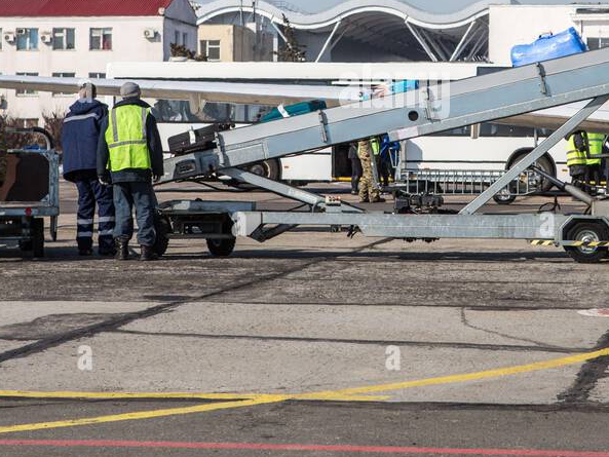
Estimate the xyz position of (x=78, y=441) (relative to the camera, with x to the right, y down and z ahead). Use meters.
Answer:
(-1.18, 1.11, 7.42)

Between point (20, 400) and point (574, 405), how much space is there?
3385 millimetres

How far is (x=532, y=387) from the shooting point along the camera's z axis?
350 inches

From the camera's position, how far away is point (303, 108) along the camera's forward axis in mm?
32237

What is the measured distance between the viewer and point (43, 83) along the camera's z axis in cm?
2779

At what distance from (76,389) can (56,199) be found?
32.1 feet

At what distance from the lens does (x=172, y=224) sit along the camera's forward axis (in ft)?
58.5

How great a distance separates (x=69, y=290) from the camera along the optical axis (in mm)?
14343

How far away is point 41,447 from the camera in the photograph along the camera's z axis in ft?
23.8

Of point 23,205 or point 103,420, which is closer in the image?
point 103,420

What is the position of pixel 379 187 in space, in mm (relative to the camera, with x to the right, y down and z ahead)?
(1960, -1073, 35954)

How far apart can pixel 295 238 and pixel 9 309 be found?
371 inches

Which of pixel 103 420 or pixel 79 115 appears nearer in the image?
pixel 103 420

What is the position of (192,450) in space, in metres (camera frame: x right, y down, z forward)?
(-0.57, 1.13, 7.18)

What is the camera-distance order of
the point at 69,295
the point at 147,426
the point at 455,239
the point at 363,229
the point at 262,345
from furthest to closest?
1. the point at 455,239
2. the point at 363,229
3. the point at 69,295
4. the point at 262,345
5. the point at 147,426

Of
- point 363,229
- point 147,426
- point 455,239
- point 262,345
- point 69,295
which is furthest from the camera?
point 455,239

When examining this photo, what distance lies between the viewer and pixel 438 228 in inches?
652

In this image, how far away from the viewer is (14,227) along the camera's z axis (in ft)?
58.7

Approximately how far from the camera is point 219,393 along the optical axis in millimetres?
8826

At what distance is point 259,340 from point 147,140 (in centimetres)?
666

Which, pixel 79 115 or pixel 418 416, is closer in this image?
pixel 418 416

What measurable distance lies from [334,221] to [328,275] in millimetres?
1187

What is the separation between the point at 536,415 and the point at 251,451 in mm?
1830
